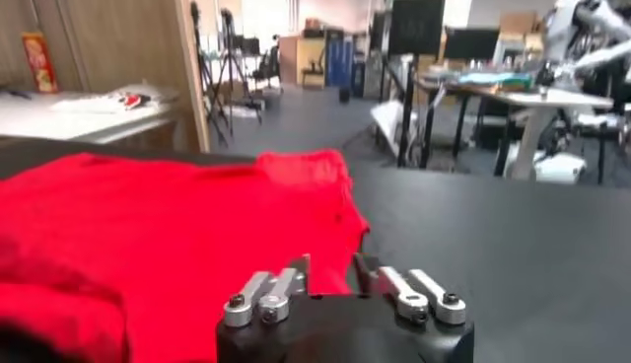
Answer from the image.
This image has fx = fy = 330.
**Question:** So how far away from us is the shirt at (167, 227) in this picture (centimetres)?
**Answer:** Its depth is about 34.5 cm.

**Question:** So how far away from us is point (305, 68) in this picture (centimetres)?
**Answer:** Its depth is about 633.9 cm.

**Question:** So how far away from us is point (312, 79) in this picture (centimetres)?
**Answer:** Its depth is about 642.7 cm.

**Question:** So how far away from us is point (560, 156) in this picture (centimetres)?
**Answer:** Its depth is about 247.2 cm.

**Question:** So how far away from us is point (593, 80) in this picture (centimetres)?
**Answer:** Its depth is about 218.9 cm.

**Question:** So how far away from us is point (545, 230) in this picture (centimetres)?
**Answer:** Its depth is about 35.6 cm.

